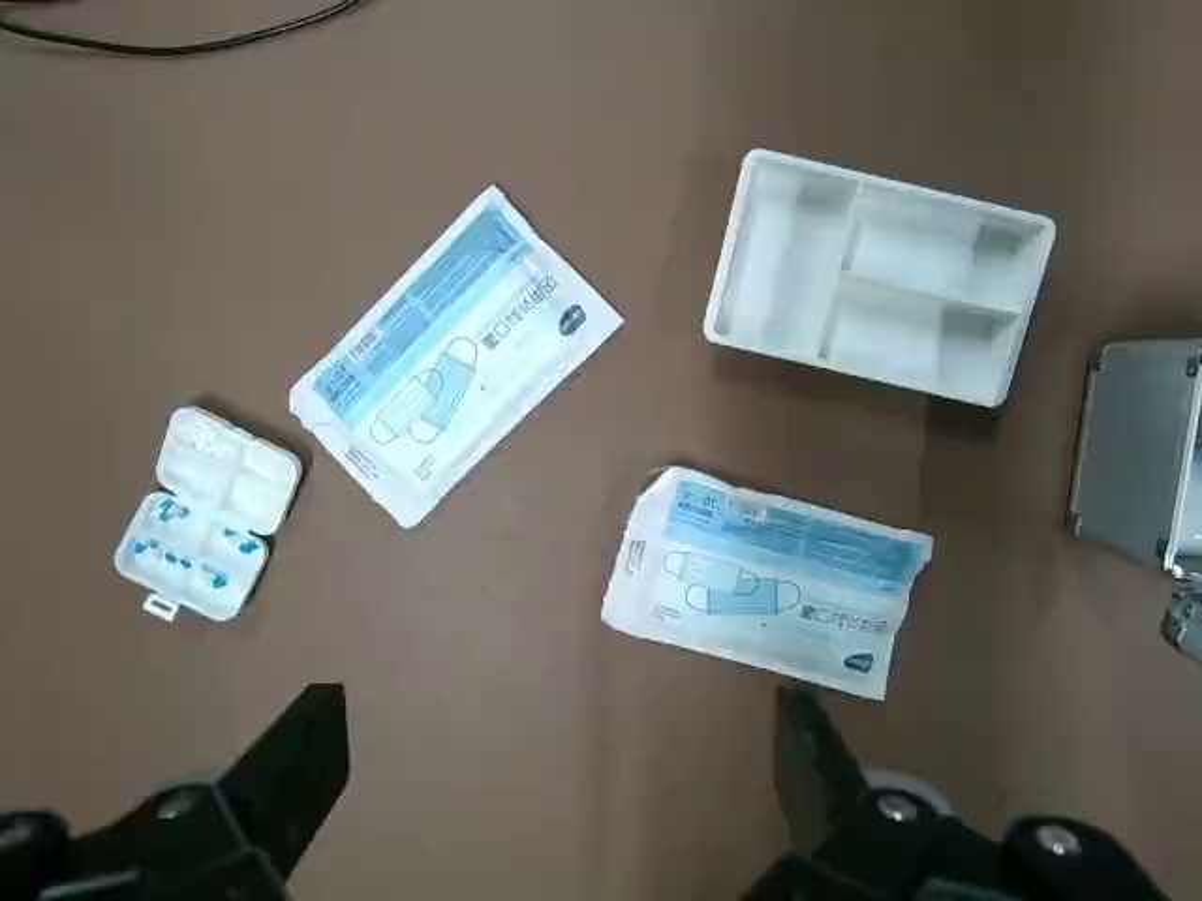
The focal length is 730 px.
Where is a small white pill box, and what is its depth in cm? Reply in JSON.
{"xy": [194, 545], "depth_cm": 60.1}
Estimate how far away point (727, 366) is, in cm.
58.1
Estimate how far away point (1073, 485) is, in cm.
58.1
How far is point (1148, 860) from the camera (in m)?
0.62
